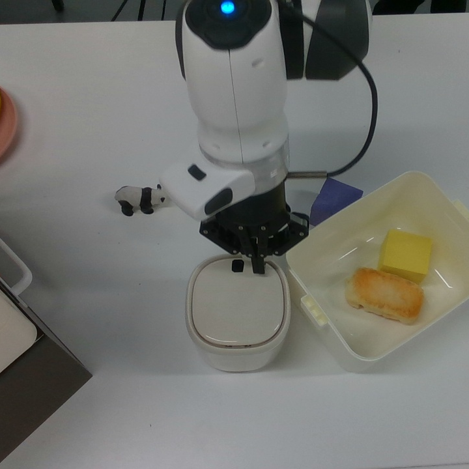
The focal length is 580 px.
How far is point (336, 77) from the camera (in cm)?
57.3
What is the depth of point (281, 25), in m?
0.52
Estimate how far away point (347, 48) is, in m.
0.53
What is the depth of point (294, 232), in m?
0.66
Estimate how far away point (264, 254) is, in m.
0.70
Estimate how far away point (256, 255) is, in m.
0.72
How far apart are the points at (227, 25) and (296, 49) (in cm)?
10.5
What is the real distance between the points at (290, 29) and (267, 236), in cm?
23.3
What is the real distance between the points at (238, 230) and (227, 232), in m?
0.04
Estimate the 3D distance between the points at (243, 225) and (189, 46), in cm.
21.2
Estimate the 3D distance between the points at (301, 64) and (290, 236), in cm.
20.3
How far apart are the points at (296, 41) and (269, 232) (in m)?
0.22
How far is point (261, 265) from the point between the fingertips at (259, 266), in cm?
2.3
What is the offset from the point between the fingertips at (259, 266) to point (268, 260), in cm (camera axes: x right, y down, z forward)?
1.1, -0.9, -2.3
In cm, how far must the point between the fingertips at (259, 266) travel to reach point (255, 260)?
3.2
